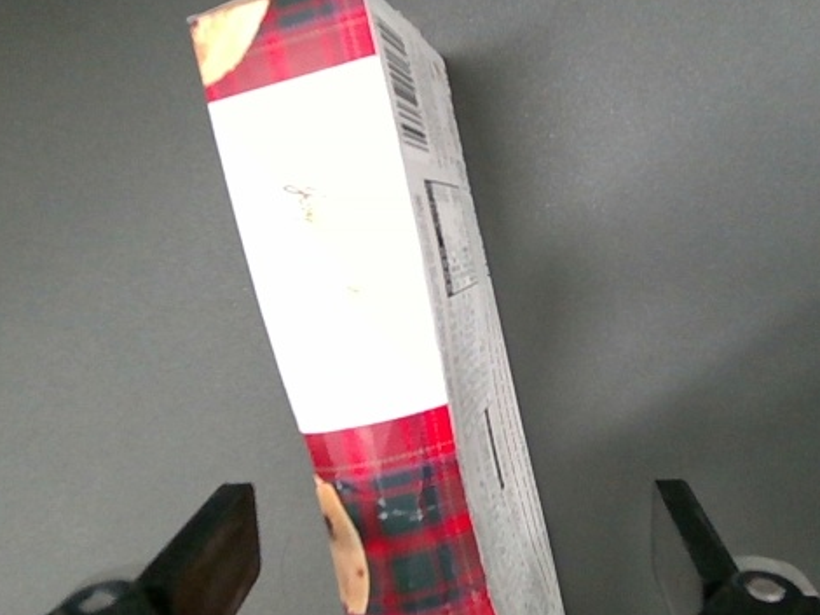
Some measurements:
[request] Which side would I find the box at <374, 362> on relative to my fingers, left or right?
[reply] I'm going with left.
